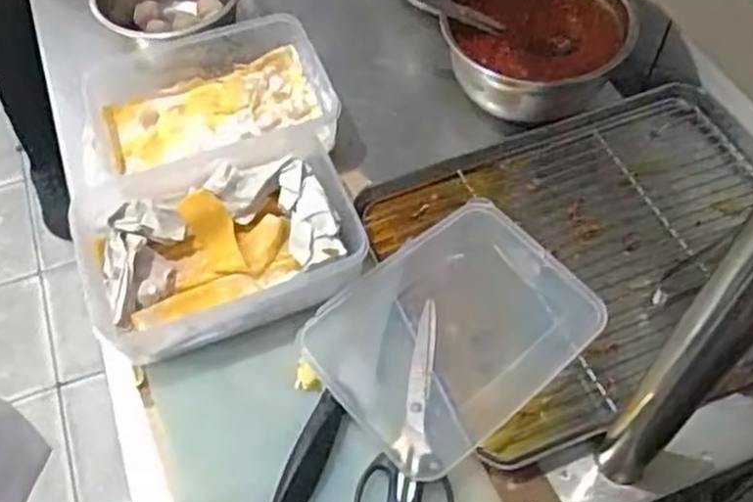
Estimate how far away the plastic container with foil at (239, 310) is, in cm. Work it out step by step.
Endpoints: (83, 290), (356, 212)
True span: about 26.2 cm
Span in the image = sqrt((356 - 83)^2 + (290 - 212)^2) = 284 px
Focal length: about 760 px
Depth = focal length * true span / span in the image = 760 * 26.2 / 284 = 70.1 cm
